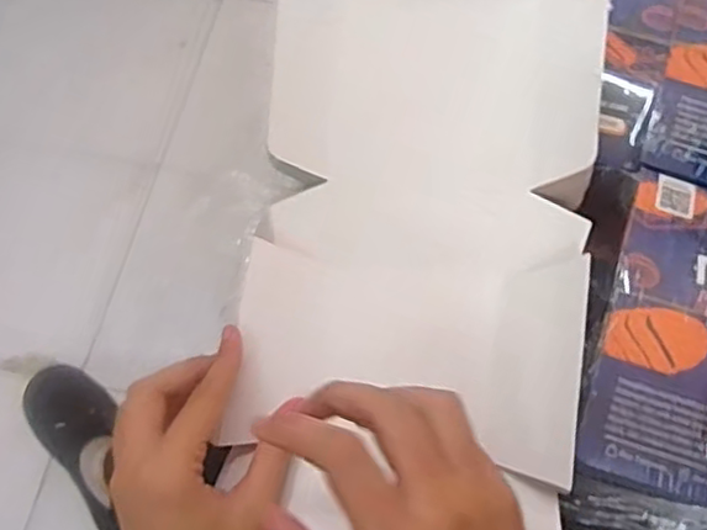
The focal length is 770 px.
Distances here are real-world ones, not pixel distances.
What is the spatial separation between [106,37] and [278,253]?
138.6cm

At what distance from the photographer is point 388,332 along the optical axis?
38.9cm

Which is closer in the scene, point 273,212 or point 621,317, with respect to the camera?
point 621,317

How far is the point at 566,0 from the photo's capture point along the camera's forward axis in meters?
0.38

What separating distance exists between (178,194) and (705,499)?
1159 millimetres

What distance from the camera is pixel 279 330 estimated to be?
1.301 ft

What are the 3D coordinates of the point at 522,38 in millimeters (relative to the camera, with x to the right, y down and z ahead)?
(89, -118, 395)

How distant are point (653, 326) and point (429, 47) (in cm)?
18.7

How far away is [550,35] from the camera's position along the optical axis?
1.273ft

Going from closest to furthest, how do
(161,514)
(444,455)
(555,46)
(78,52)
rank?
(444,455)
(161,514)
(555,46)
(78,52)

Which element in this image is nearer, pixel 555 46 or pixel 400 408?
pixel 400 408

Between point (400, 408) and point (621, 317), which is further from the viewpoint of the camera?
point (621, 317)

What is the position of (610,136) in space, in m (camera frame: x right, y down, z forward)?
(0.139, -0.070, 0.407)

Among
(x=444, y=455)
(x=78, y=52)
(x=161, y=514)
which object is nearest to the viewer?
(x=444, y=455)

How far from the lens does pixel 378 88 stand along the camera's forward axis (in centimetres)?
42.0

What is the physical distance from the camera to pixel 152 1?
1630mm

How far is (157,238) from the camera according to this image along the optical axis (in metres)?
1.36

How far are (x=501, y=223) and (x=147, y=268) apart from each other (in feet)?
3.50

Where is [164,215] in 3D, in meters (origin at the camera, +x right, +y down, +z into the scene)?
(-0.328, -0.088, 1.370)

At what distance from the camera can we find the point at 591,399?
351 mm

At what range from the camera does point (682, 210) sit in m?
0.38

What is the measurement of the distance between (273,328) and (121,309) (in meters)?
1.00

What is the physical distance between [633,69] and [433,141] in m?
0.12
